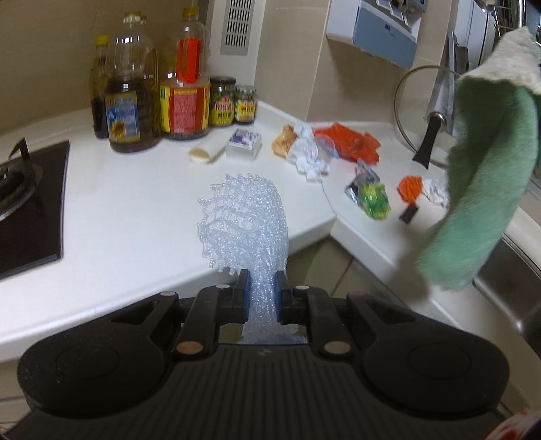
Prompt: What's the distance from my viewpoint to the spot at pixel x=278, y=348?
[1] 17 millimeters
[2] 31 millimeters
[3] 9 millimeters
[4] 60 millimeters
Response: 4

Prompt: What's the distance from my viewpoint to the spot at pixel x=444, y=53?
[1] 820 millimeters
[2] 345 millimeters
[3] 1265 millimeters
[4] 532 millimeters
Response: 4

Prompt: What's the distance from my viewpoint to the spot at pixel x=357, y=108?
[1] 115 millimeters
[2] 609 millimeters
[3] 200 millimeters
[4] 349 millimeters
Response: 2

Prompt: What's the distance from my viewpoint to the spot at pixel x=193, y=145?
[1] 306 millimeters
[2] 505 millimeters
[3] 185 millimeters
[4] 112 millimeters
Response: 2

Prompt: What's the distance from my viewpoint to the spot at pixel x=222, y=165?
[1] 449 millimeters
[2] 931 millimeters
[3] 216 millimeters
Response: 1

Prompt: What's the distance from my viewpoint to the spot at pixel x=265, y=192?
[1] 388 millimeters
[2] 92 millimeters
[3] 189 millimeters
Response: 3

